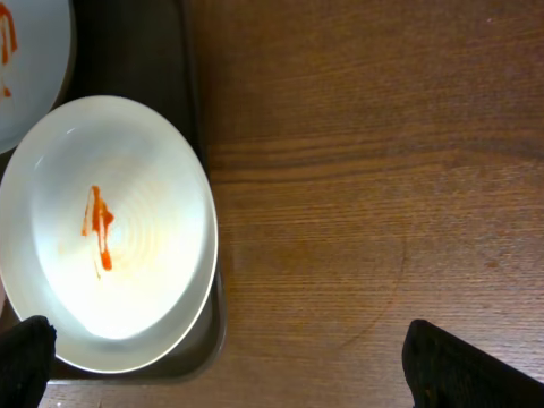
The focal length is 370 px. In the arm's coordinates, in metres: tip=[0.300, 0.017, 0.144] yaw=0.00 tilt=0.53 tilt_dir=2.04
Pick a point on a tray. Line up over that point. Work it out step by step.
Tray: pixel (135, 61)
Spot straight below the gripper: (288, 265)
Error right in the image ≈ -0.111 m
Error up in the image ≈ 0.147 m
Image right, in the arm's axes = (cos(yaw), sin(yaw)) = (cos(0.00), sin(0.00)) = (1.000, 0.000)
Image up, in the arm's axes = (-sin(yaw), cos(yaw)) = (0.000, 1.000)
Move = error right × image right + error up × image up = -0.111 × (1.000, 0.000) + 0.147 × (0.000, 1.000) = (-0.111, 0.147) m
Target = tip + move = (0.300, 0.017) + (-0.111, 0.147) = (0.189, 0.164) m
Length of the move = √((-0.111)² + 0.147²) = 0.184 m
Lined up already (within 0.02 m)? 0.184 ≥ 0.02, so no
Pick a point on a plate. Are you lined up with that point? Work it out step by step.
Plate: pixel (108, 221)
Spot straight below the gripper: (288, 265)
Error right in the image ≈ -0.127 m
Error up in the image ≈ 0.028 m
Image right, in the arm's axes = (cos(yaw), sin(yaw)) = (cos(0.00), sin(0.00)) = (1.000, 0.000)
Image up, in the arm's axes = (-sin(yaw), cos(yaw)) = (0.000, 1.000)
Move = error right × image right + error up × image up = -0.127 × (1.000, 0.000) + 0.028 × (0.000, 1.000) = (-0.127, 0.028) m
Target = tip + move = (0.300, 0.017) + (-0.127, 0.028) = (0.173, 0.045) m
Length of the move = √((-0.127)² + 0.028²) = 0.130 m
Lined up (within 0.02 m)? 0.130 ≥ 0.02, so no
